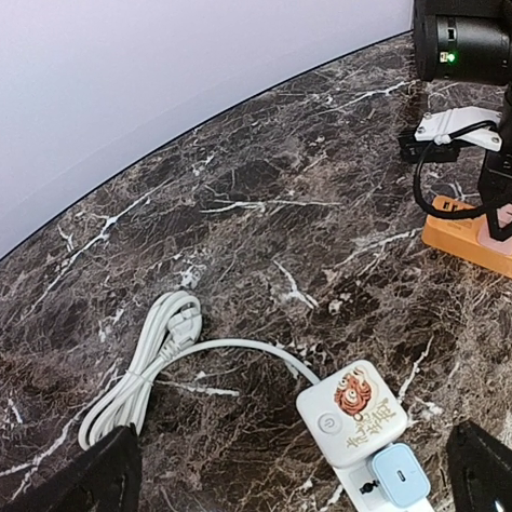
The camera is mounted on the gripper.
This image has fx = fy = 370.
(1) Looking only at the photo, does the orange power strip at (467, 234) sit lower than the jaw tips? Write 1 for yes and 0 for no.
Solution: 0.
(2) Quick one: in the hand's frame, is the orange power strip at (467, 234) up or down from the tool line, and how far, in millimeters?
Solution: Down 36 mm.
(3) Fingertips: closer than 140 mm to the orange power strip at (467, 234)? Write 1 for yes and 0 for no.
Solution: 0
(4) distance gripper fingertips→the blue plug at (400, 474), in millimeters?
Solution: ~152 mm.
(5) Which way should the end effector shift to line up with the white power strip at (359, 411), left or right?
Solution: Right.
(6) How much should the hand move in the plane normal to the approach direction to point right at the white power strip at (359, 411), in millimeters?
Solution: Right 39 mm / down 87 mm.
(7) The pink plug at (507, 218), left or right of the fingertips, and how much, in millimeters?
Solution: Right 196 mm.
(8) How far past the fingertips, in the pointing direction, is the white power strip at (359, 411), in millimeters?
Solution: ~92 mm.
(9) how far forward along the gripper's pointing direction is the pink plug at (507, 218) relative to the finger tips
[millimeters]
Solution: ~227 mm.
